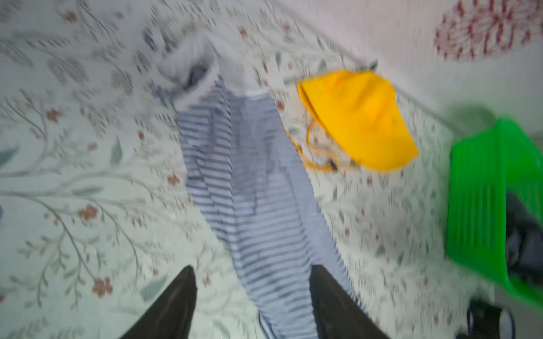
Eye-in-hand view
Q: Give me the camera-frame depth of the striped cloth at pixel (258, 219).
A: The camera sees the striped cloth at pixel (258, 219) at a depth of 25.3cm.
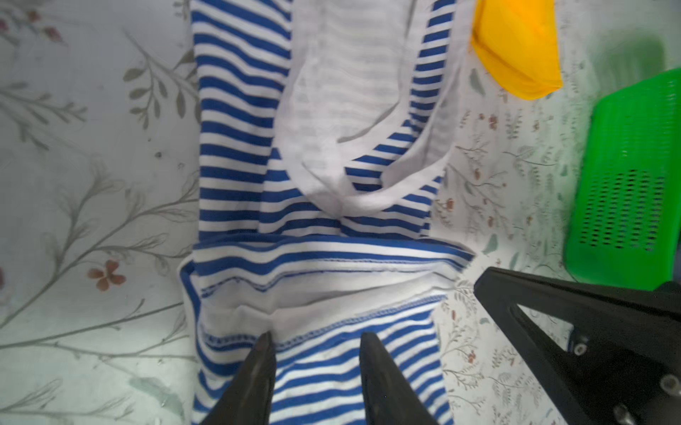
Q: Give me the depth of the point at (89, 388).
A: The camera sees the point at (89, 388) at a depth of 10.3cm.
